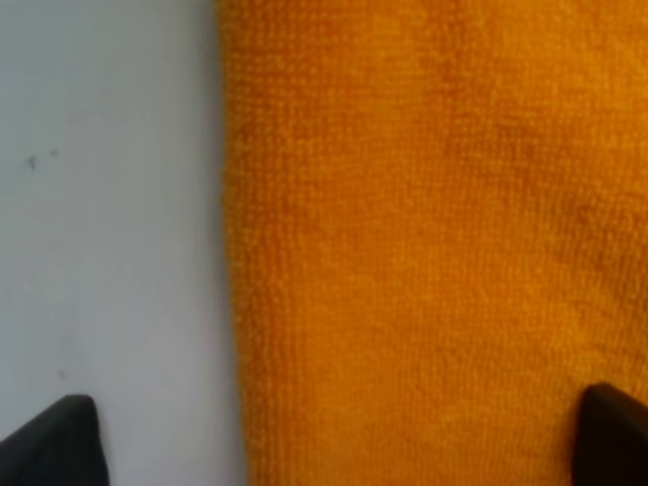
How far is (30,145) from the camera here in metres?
0.119

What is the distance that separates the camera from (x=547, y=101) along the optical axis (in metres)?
0.113

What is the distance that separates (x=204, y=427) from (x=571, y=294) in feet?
0.278

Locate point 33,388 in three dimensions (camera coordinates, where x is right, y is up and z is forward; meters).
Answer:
(-0.064, -0.031, 0.136)

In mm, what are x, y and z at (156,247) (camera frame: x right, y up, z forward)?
(-35, 0, 126)

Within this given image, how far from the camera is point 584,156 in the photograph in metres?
0.115

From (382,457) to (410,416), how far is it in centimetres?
1.1

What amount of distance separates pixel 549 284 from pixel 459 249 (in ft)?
0.066

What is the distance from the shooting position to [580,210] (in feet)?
0.390

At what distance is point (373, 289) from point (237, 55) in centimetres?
5.0

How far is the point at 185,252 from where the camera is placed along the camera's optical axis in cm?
12.7

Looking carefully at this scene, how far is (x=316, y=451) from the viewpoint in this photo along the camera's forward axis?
0.127 m

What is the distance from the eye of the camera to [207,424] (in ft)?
0.459

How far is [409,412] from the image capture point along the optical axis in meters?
0.129

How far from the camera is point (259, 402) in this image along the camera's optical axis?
12.4 centimetres

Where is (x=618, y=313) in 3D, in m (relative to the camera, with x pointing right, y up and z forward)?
(0.060, -0.014, 0.128)

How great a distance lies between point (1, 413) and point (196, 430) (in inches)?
1.69
